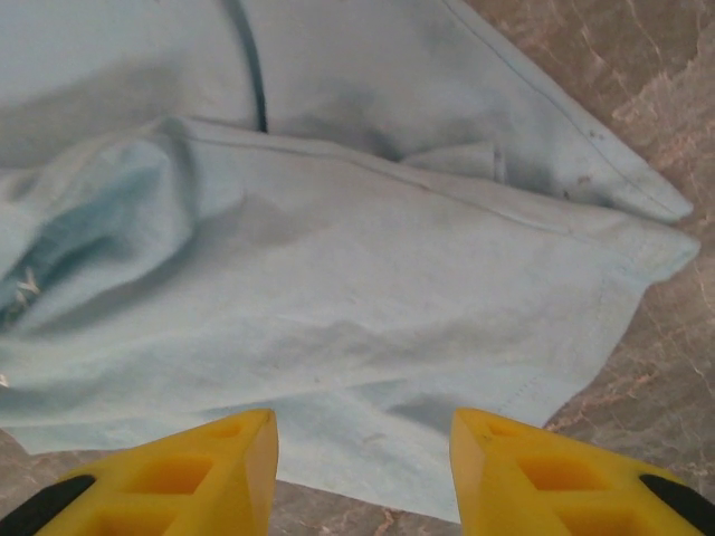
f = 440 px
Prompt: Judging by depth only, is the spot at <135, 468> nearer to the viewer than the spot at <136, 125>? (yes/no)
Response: Yes.

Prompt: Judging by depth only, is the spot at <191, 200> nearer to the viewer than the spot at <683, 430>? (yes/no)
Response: Yes.

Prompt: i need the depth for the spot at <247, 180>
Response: 156 mm.

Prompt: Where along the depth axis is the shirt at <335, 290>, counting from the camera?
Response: 154 mm.

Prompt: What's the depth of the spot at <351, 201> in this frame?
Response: 150 mm.

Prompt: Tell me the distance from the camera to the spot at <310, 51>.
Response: 152 mm.

